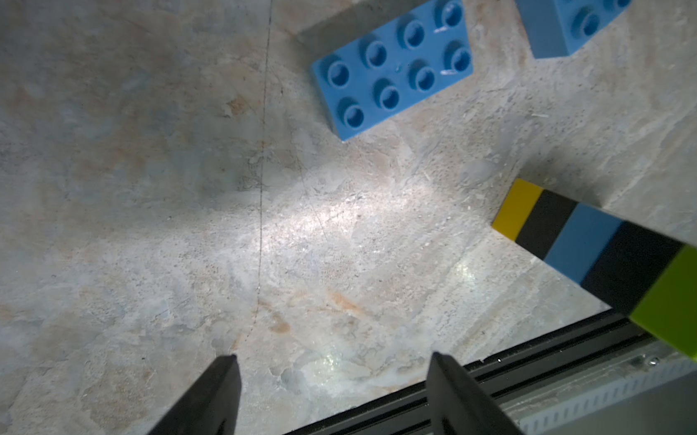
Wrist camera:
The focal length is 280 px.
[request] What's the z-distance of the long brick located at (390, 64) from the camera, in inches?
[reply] 4.4 in
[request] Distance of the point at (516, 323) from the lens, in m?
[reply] 0.225 m
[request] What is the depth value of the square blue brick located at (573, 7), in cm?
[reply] 12.1 cm
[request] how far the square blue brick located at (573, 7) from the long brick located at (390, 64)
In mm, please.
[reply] 82 mm
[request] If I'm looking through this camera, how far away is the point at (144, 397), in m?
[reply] 0.169 m
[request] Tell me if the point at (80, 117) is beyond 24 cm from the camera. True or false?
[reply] False
